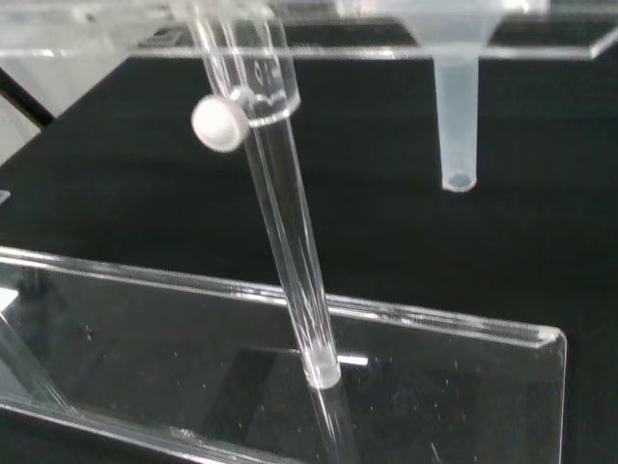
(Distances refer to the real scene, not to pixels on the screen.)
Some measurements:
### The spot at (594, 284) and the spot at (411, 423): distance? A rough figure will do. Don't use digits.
one hundred twenty-one millimetres

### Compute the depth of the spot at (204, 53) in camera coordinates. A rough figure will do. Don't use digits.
one hundred forty-one millimetres

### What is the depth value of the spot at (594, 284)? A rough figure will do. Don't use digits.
two hundred ninety-six millimetres

